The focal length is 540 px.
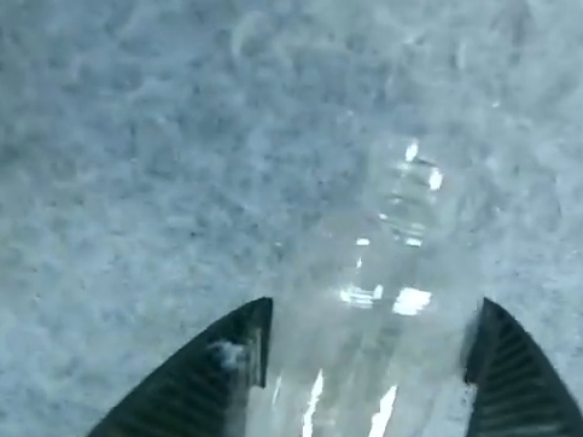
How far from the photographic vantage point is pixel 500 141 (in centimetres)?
11.4

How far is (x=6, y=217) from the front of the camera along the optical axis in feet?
0.447

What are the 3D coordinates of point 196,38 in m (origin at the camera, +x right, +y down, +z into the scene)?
(-0.019, -0.037, 0.113)

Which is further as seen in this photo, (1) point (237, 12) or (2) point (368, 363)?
(2) point (368, 363)

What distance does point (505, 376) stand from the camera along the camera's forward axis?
9.7cm

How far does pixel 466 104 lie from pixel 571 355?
0.073 metres

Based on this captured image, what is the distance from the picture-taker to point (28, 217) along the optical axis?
136mm

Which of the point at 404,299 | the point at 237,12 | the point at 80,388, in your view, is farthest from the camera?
the point at 80,388

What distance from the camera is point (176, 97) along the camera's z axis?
0.389 ft

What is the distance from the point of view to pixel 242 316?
0.114 m

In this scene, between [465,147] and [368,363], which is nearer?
[465,147]

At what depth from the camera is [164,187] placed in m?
0.128

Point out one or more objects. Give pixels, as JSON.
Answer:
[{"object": "clear bottle", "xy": [377, 324]}]

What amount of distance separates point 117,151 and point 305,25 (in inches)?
1.99

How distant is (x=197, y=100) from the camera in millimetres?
118

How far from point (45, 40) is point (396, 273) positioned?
0.303 ft

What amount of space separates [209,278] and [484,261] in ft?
0.221

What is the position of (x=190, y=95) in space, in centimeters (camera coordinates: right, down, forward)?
(-2.1, -2.6, 11.8)
